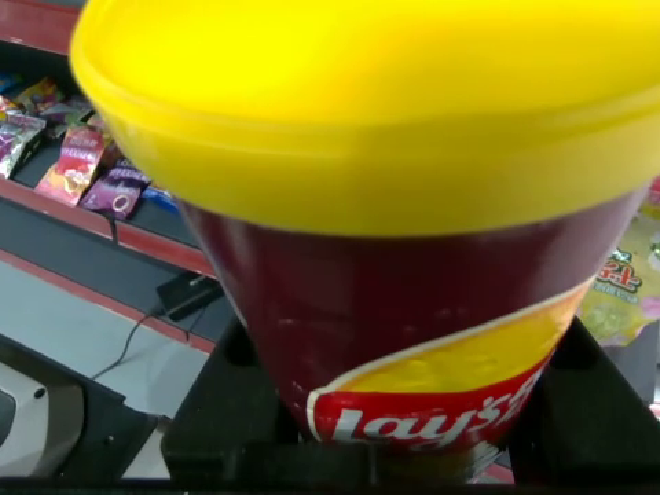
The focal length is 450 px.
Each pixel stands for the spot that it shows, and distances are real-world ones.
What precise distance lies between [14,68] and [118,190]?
538 mm

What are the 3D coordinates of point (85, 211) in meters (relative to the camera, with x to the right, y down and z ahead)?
(-0.431, -0.064, 0.833)

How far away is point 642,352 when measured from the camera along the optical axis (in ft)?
1.836

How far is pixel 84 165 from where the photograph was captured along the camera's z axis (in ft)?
2.839

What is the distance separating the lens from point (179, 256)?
2.563 feet

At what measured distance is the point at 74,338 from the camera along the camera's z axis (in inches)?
50.46

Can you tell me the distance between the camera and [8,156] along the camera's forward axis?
3.003 feet

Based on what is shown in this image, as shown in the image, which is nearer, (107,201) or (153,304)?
(107,201)

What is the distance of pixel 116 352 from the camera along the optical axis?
48.89 inches

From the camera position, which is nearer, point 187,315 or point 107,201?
point 107,201

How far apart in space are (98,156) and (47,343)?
0.701 m

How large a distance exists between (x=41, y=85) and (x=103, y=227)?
439 mm

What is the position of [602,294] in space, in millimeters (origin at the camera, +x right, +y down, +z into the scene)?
(314, 55, 512)

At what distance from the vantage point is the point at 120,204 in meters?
0.814

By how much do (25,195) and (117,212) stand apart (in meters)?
0.242

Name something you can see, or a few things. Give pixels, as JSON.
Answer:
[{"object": "red chips can", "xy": [398, 316]}]

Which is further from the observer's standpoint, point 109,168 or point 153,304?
point 153,304

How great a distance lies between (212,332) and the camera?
44.29 inches
